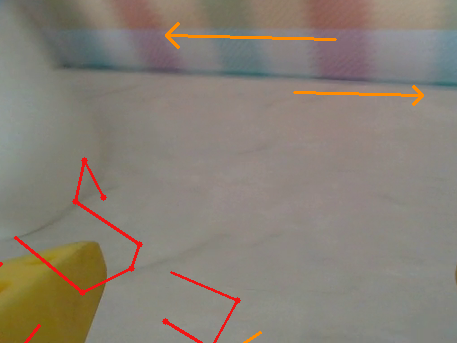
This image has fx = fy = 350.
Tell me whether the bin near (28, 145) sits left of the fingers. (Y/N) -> Y
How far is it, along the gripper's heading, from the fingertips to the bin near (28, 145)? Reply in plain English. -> In the gripper's forward direction, the gap from the tips to the bin near (28, 145) measures 290 millimeters.
